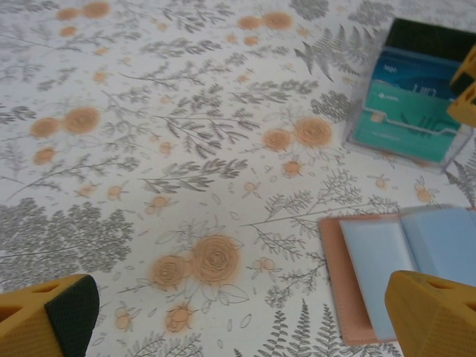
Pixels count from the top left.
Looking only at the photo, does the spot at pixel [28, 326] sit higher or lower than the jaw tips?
Lower.
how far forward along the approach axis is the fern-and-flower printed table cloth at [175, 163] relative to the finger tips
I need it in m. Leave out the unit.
0.213
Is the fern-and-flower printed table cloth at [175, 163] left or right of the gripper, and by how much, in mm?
66 left
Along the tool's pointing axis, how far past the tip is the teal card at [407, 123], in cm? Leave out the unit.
22.0
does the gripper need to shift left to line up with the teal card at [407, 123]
Nope.
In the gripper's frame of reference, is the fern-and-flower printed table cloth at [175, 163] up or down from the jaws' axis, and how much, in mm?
45 down
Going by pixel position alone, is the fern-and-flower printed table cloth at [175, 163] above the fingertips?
Yep.
